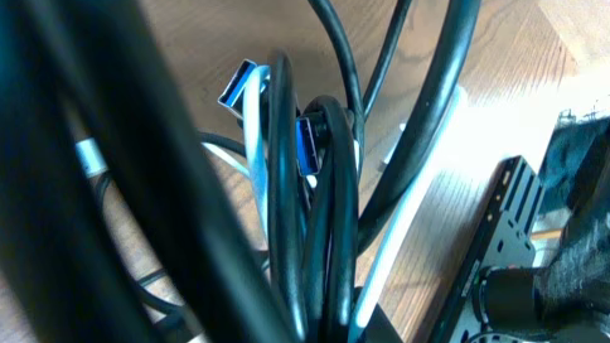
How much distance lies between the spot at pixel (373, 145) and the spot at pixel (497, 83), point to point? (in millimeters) My estimate is 269 millimeters.
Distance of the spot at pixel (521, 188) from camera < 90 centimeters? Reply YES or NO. YES.
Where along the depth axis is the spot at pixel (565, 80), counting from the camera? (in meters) The depth is 0.677 meters.
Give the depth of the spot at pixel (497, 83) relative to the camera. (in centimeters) Approximately 55.4 centimeters.
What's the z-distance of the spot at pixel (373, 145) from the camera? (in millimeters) Maybe 402 millimeters.
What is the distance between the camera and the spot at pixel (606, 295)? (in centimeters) 28.3 centimeters.
